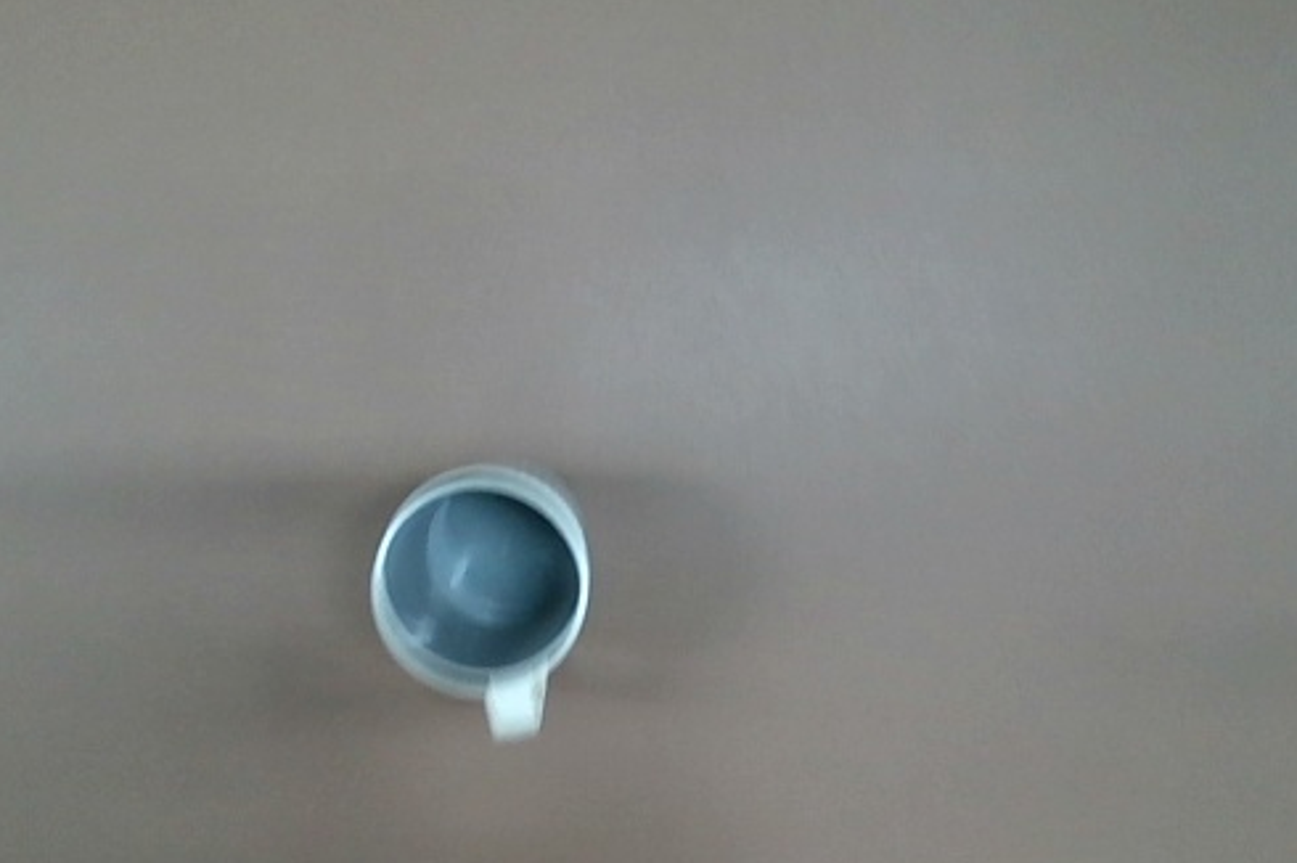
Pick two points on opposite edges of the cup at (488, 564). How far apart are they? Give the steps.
Physical size ≈ 10.1 cm
Edges: (437, 688), (529, 468)
Size in the image = √((529 − 437)² + (688 − 468)²) = 238 px
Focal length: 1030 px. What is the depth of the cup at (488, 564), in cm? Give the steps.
Depth = focal length × physical size / size in the image = 1030 × 10.1 / 238 = 43.7 cm
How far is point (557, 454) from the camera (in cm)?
47.8
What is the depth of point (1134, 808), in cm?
49.8
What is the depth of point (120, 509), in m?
0.479
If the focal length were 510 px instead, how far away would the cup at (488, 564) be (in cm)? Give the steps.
Depth = focal length × physical size / size in the image = 510 × 10.1 / 238 = 21.6 cm
